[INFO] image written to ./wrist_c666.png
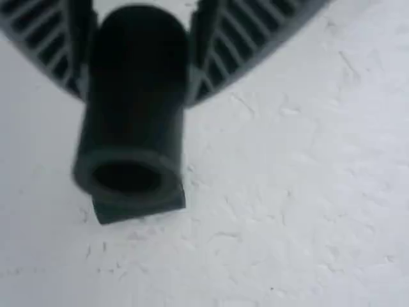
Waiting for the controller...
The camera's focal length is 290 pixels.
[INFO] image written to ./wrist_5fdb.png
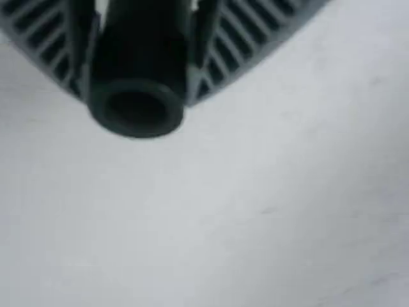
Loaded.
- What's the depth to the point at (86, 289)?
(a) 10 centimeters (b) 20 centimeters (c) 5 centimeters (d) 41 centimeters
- (b)
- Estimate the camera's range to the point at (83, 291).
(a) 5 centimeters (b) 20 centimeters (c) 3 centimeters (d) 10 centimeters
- (b)
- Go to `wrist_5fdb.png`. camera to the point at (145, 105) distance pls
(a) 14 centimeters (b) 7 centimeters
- (b)
